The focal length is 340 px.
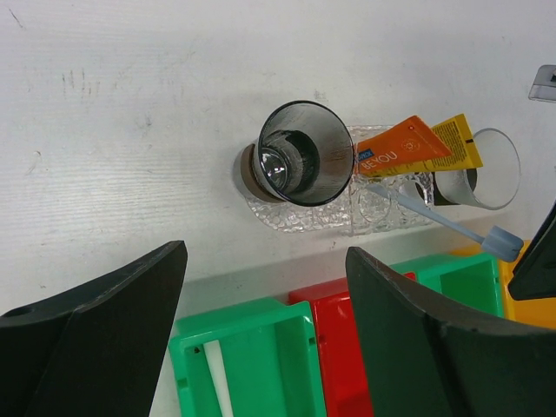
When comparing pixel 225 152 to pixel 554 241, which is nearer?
pixel 554 241

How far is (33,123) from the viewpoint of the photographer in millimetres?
292

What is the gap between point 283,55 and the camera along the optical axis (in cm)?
38.3

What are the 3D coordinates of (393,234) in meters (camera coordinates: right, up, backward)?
(0.149, -0.027, -0.431)

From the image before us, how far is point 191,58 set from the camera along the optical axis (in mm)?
345

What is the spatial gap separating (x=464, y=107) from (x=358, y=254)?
461 millimetres

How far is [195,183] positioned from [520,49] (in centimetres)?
56.1

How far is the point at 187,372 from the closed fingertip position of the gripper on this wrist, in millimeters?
162

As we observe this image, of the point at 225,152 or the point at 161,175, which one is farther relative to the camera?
the point at 225,152

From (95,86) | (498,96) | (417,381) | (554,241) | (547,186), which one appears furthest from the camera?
(547,186)

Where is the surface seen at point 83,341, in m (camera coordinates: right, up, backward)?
(-0.042, -0.028, -0.074)

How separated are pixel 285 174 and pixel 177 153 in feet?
0.367

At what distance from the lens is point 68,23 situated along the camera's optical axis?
0.304 metres

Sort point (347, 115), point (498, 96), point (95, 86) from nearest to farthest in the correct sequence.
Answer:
point (95, 86)
point (347, 115)
point (498, 96)

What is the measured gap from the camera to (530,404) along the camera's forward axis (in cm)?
4.6

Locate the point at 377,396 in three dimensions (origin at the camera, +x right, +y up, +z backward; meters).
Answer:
(0.031, -0.056, -0.102)

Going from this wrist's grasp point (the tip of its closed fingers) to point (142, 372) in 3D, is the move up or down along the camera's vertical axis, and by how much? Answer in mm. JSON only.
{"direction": "down", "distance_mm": 33}

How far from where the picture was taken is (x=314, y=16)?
400 millimetres

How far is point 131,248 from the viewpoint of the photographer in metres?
0.318

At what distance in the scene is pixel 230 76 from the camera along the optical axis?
35.9 centimetres

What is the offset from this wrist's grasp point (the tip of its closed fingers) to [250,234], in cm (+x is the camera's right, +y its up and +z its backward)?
(-2.2, -0.6, -21.3)

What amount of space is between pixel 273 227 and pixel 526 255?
22.7 centimetres

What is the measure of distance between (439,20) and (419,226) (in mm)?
293

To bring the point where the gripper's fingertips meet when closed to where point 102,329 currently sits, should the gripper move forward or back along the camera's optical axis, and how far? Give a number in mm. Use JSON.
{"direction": "back", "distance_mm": 68}

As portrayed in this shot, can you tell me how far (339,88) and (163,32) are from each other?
203 mm

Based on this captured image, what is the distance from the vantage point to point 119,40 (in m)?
0.320

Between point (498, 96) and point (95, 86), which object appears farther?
point (498, 96)
